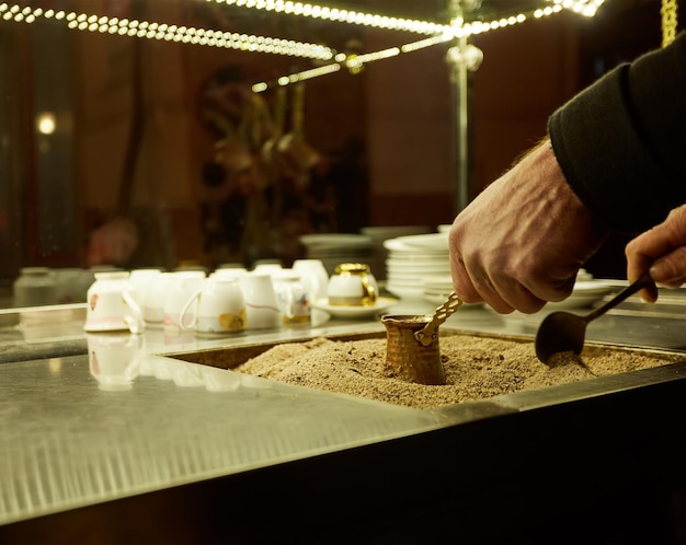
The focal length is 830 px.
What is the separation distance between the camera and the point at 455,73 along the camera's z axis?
9.37 ft

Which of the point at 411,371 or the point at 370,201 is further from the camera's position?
the point at 370,201

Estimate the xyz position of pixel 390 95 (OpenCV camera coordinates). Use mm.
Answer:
(193, -716, 3350)

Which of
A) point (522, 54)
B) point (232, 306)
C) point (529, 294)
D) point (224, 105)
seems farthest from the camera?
point (522, 54)

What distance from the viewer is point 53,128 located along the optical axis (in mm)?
2395

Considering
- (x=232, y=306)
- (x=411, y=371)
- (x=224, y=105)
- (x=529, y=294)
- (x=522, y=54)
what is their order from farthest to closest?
(x=522, y=54)
(x=224, y=105)
(x=232, y=306)
(x=411, y=371)
(x=529, y=294)

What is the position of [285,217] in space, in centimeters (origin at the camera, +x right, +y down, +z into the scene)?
(-20, -19, 291)

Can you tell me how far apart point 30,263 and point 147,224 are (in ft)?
1.25

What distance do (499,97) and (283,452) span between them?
11.6 ft

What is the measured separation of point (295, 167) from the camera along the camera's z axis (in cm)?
295

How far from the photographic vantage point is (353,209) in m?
3.14

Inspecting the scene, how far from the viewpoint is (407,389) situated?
3.93 feet

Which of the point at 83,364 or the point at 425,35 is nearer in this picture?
the point at 83,364

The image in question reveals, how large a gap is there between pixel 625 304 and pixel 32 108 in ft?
5.79

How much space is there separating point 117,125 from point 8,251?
511 millimetres

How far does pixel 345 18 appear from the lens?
2461mm

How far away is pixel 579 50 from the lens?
431 centimetres

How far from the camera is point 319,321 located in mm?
2068

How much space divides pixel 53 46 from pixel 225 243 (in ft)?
2.63

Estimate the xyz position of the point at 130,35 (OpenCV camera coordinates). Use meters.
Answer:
(-0.65, -0.73, 2.55)

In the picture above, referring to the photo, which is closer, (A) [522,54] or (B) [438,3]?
(B) [438,3]

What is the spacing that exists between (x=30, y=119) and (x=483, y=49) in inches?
91.6

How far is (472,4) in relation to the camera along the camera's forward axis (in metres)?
2.71
